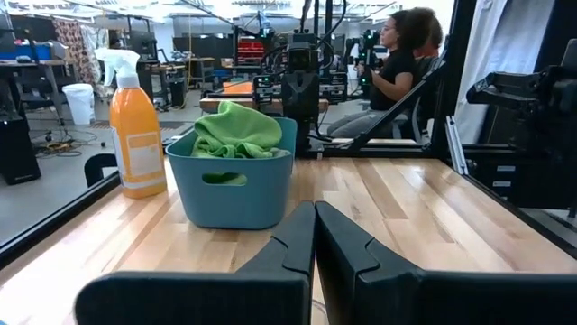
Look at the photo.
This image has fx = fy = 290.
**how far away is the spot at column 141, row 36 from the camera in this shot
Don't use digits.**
Five hundred five centimetres

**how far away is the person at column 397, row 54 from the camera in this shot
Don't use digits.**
Two hundred twelve centimetres

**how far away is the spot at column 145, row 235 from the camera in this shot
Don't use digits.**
Forty-three centimetres

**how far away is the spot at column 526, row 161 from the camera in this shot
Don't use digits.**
Seventy-five centimetres

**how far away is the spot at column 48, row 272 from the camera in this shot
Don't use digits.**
Thirty-five centimetres

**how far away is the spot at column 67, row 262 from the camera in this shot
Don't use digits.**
Thirty-seven centimetres

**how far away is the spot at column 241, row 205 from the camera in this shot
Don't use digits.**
Forty-one centimetres

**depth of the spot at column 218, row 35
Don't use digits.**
Five hundred five centimetres

